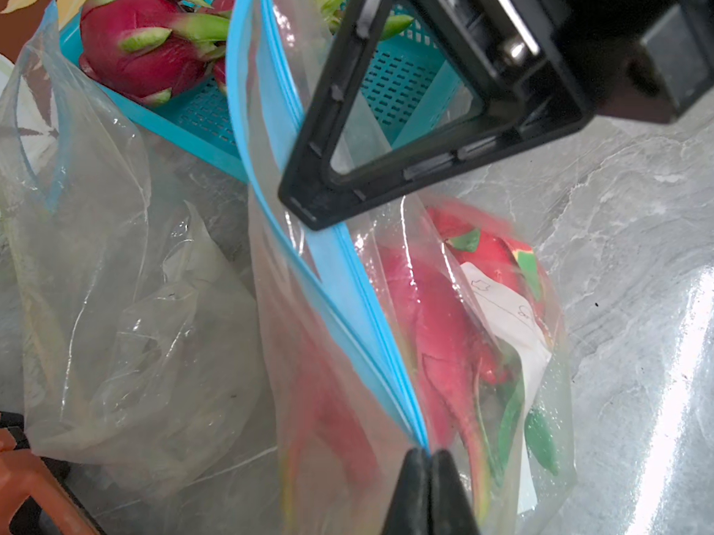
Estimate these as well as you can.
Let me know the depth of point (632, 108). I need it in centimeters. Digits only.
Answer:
7.8
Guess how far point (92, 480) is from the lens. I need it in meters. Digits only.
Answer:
0.387
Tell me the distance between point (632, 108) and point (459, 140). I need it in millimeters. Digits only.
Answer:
39
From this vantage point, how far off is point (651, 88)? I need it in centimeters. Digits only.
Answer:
6.8
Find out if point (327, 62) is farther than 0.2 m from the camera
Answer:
nope
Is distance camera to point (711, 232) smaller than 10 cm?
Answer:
nope
